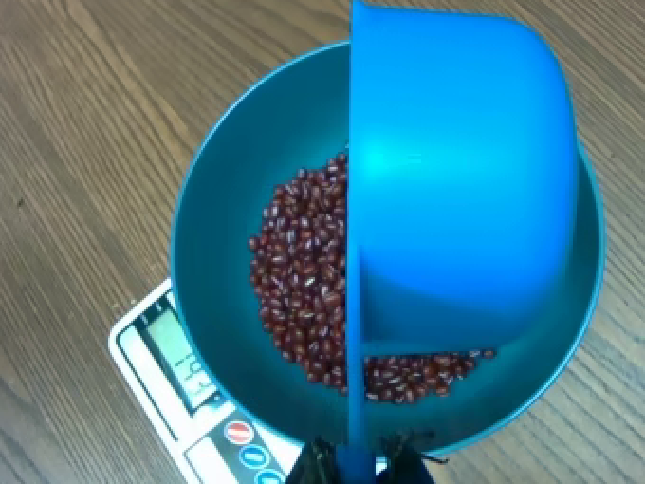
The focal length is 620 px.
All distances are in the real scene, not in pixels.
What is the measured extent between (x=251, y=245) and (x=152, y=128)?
5.47 inches

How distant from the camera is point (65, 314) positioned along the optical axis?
0.372 m

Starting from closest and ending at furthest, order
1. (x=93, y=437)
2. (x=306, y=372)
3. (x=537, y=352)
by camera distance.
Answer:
(x=537, y=352)
(x=306, y=372)
(x=93, y=437)

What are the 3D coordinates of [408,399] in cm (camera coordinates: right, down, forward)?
(3.8, 6.9, 26.7)

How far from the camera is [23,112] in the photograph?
41.6 cm

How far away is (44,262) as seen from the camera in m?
0.384

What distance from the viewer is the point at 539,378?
0.698 feet

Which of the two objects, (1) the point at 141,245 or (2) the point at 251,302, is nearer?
(2) the point at 251,302

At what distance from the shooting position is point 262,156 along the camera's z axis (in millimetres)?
287

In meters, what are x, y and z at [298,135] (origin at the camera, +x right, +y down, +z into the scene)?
(-0.010, -0.050, 0.293)

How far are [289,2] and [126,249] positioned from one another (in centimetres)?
18.3

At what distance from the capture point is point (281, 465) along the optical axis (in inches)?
11.92

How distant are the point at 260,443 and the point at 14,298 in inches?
7.17

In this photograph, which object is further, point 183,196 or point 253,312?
point 253,312

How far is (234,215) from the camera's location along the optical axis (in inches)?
11.35

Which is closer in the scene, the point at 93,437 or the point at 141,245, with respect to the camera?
the point at 93,437

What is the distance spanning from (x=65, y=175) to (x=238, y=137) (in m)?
0.175

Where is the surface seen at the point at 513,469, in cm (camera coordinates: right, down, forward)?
(9.5, 11.3, 29.5)

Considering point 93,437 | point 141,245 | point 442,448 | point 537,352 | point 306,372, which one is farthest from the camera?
point 141,245

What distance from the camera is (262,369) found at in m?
0.267

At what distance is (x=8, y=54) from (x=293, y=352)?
0.991 ft

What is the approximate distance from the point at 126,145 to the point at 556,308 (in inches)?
10.93

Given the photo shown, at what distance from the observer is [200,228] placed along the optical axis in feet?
0.879
